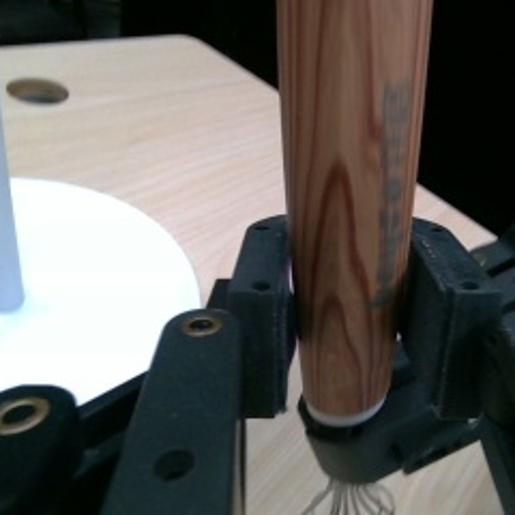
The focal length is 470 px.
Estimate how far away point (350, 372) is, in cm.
10.0
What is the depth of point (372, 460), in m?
0.123
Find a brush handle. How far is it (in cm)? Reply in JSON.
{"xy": [352, 41], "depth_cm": 7.0}
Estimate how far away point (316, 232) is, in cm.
8.7
